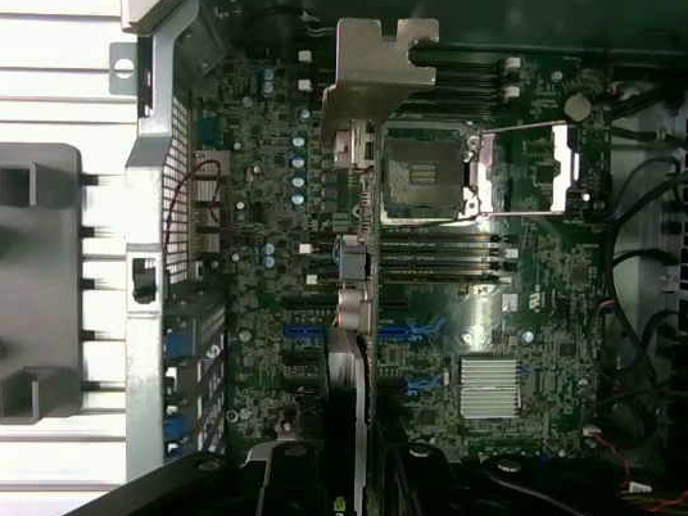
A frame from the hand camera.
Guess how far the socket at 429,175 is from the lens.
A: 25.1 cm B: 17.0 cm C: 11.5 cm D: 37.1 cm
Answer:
D
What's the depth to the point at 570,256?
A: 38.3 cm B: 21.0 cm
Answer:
A
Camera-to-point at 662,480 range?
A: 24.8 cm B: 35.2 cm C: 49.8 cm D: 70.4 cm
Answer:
B
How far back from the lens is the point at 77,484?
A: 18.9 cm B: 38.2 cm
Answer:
B
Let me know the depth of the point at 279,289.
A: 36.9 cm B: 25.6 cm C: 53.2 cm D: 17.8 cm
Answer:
A
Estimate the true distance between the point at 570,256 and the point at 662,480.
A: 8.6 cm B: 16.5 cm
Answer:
B
